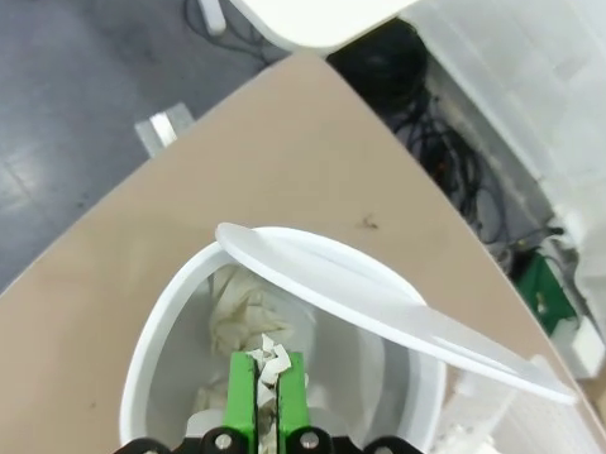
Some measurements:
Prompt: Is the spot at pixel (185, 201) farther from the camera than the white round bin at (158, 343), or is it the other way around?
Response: spot at pixel (185, 201)

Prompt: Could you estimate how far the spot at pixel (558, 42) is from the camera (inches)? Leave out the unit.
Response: 42.7

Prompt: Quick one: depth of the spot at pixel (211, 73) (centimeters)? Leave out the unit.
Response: 130.4

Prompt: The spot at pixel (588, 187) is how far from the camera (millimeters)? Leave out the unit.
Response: 1308

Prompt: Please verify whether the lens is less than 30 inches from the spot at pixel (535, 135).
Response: No

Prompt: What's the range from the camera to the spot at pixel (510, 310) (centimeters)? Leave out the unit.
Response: 38.2

